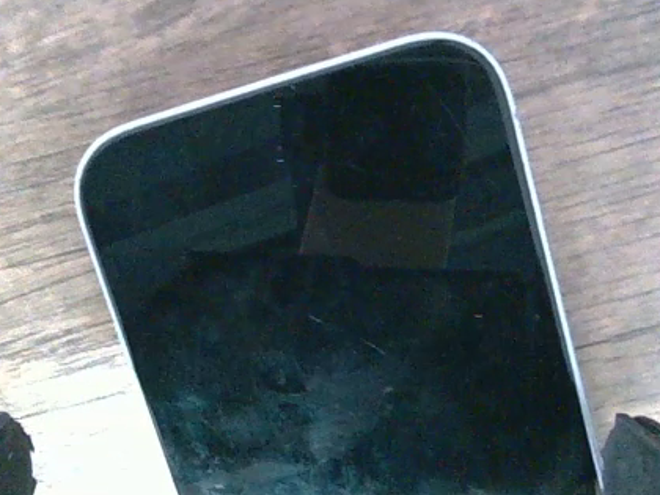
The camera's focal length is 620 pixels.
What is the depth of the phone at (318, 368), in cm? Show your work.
Real size ≈ 7.3 cm
Opposite edges: (150, 410), (562, 308)
Size in pixels = √((562 - 150)² + (410 - 308)²) = 424 px
Depth = focal length · real size / size in pixels = 620 · 7.3 / 424 = 10.7 cm
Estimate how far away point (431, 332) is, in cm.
10.2
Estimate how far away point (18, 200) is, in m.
0.109
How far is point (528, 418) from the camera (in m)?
0.103
